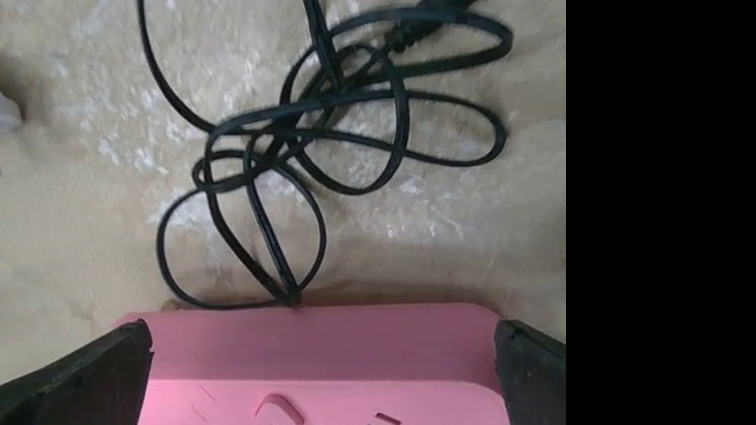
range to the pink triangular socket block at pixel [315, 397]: 6.3 inches
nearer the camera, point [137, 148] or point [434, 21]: point [434, 21]
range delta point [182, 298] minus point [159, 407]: 1.5 inches
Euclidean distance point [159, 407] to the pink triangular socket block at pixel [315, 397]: 2.0 inches
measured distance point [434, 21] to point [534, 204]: 2.1 inches
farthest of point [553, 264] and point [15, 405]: point [553, 264]
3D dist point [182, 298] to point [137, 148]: 2.3 inches
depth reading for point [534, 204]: 5.9 inches
